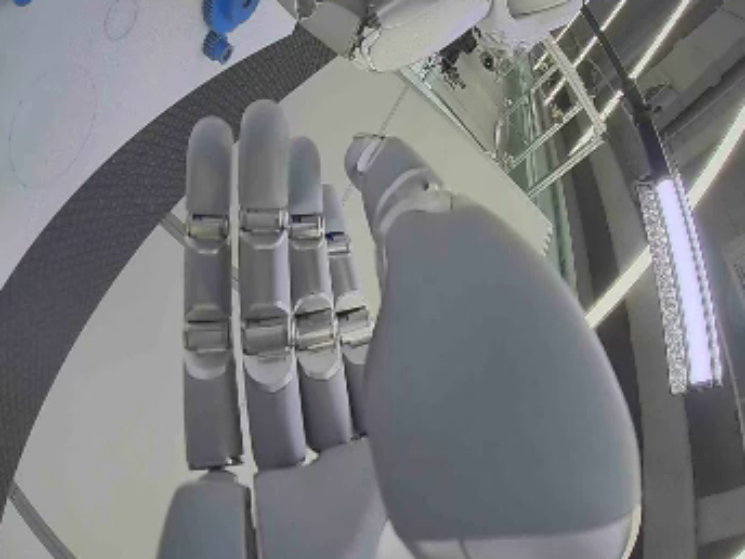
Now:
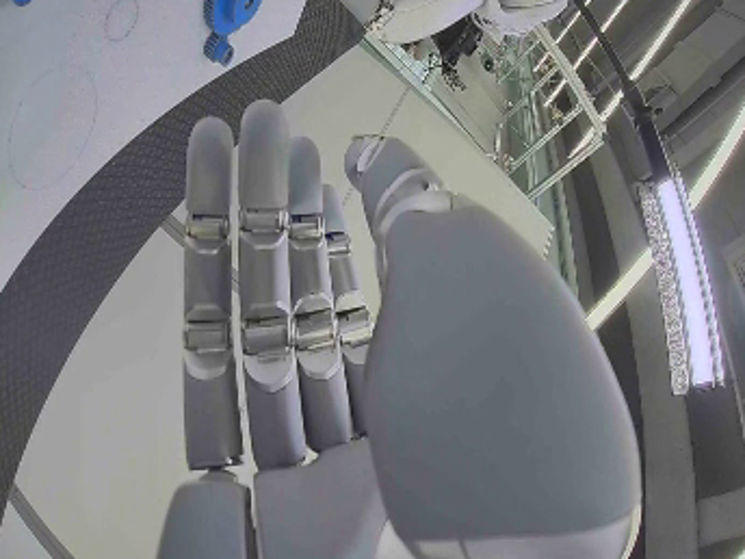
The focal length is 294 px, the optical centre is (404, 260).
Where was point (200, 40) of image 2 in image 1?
[199, 38]
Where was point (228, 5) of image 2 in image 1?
[226, 4]
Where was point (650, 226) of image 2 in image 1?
[649, 224]
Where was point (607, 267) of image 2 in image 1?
[606, 266]
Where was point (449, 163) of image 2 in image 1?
[449, 162]
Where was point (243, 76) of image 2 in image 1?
[242, 75]
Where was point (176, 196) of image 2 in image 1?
[176, 193]
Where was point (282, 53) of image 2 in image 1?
[281, 51]
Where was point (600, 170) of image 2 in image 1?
[600, 168]
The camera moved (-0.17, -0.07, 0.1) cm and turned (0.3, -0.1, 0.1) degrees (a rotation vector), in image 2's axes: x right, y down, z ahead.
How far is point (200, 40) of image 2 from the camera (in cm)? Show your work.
Same point in image 1: (199, 38)
Lens distortion: too large to triangulate
Depth: about 17.8 cm
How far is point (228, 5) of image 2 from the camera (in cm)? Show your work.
Same point in image 1: (226, 4)
Lens distortion: too large to triangulate
Depth: about 16.7 cm
